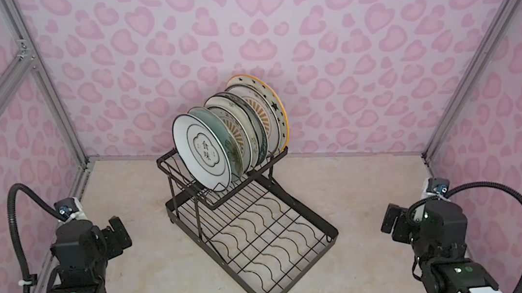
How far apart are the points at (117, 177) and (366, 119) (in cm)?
82.5
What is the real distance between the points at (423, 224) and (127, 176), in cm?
89.6
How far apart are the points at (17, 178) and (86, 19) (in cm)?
44.3
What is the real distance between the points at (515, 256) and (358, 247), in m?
0.370
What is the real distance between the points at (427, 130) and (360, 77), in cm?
33.4
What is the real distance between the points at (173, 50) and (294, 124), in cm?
44.1
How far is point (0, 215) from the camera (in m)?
0.877
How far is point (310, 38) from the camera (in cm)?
96.2
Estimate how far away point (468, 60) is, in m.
1.002
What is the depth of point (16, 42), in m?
0.914
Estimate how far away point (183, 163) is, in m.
0.905
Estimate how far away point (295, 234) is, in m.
1.023
